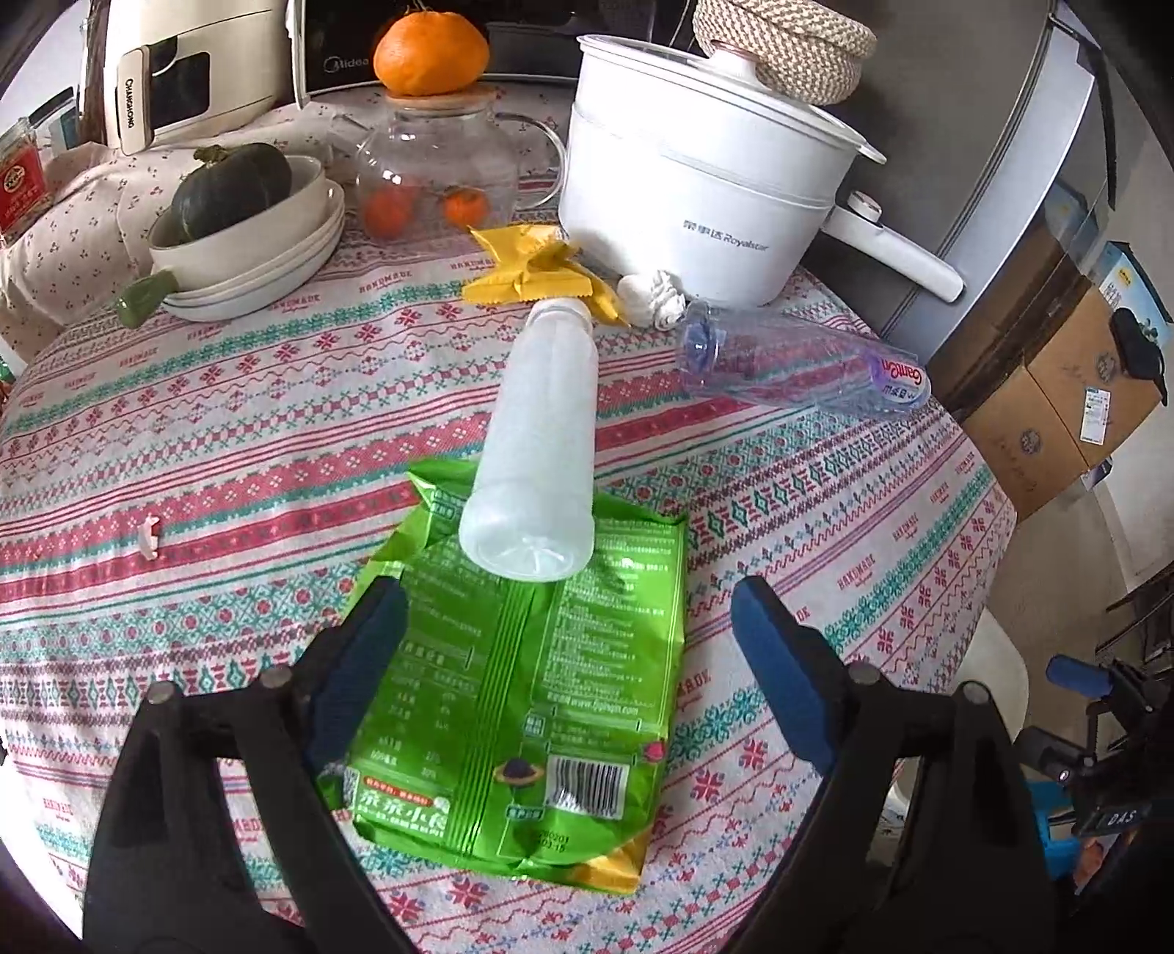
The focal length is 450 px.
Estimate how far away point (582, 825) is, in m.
0.128
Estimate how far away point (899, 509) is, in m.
0.258
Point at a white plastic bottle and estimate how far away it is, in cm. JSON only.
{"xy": [527, 525], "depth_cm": 15.1}
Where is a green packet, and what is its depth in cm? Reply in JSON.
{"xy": [511, 743], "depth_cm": 14.6}
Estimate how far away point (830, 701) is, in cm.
6.0
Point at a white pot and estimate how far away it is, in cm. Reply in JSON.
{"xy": [698, 173], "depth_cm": 22.8}
